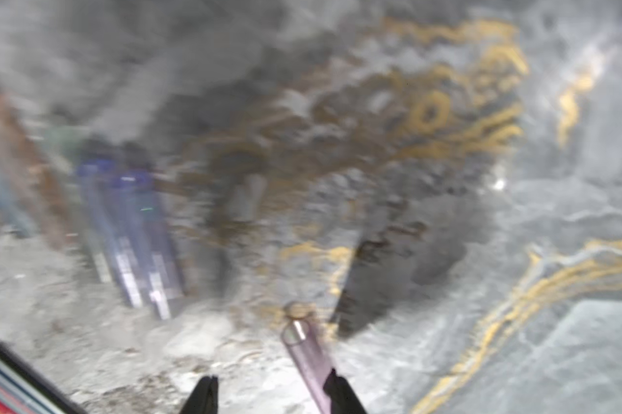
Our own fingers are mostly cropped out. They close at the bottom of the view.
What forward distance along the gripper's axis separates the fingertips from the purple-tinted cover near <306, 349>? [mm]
About 16 mm
